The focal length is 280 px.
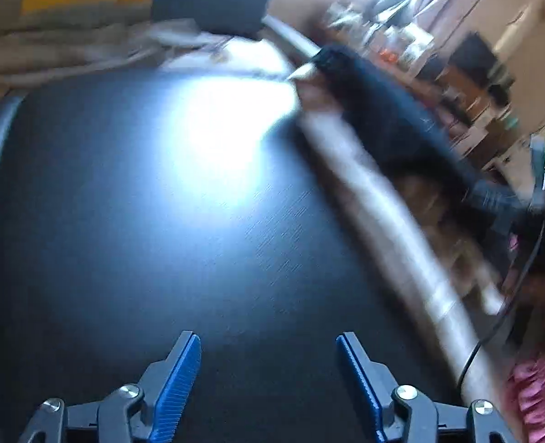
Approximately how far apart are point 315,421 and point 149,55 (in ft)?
2.004

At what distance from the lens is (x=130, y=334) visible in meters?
0.124

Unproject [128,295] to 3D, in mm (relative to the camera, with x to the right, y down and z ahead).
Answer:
(-80, 39, 136)

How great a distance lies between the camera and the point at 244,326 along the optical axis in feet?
0.498

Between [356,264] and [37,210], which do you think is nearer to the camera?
[37,210]

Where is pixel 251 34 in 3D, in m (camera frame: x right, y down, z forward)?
(-0.058, -0.552, 0.685)

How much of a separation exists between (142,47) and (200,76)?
0.916 ft

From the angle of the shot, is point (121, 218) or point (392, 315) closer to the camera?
point (121, 218)

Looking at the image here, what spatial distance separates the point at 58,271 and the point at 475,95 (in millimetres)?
2269

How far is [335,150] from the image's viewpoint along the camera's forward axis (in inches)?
10.20

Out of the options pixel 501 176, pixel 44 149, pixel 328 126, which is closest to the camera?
pixel 44 149

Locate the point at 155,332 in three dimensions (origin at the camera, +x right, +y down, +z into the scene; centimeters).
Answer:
(-6.2, 5.7, 13.0)

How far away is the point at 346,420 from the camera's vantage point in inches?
5.33

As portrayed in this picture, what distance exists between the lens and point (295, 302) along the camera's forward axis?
17.5cm

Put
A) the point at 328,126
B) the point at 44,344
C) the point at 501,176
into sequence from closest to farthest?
the point at 44,344
the point at 328,126
the point at 501,176

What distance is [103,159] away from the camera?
0.184m

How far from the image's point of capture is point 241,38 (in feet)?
2.175

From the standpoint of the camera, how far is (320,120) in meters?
0.280

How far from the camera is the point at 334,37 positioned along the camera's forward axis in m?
0.987

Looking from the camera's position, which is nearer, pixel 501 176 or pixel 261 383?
pixel 261 383

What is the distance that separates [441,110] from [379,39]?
0.633 meters

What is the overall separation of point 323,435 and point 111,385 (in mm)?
121

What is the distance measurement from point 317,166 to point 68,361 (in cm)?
26.3
